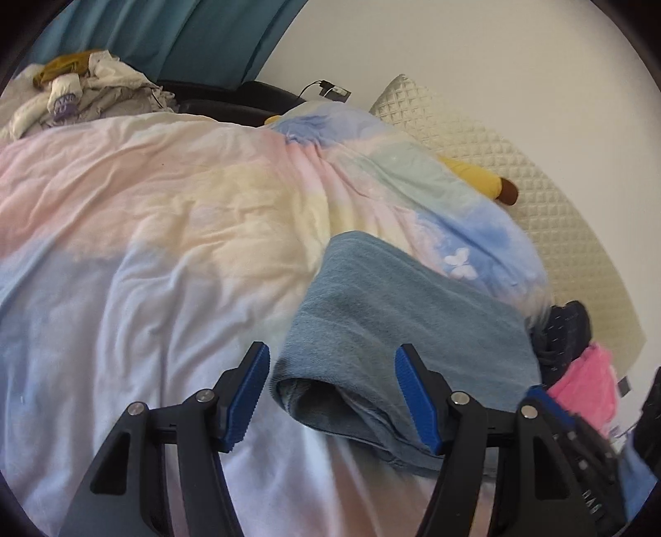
[request] Estimate the camera's range to the point at (x=228, y=278).
[reply] ~23.1cm.
[request] The point at (x=198, y=279) or the point at (x=337, y=306), farther from camera?
[reply] The point at (x=198, y=279).
[request] Say which is more distant from the camera: the point at (x=282, y=479) or the point at (x=394, y=337).
[reply] The point at (x=394, y=337).
[request] what is distance of the point at (x=237, y=348) to the camera
[reply] ~19.0cm.
[request] What depth would a depth sensor at the camera report for the point at (x=280, y=390)?
[reply] ~13.2cm.
[request] Please give distance of the point at (x=394, y=337) from the point at (x=198, y=279).
[reply] ~18.0cm.
[request] How far is the point at (x=228, y=278) located from the point at (x=280, y=390)?
[reply] ~13.8cm.
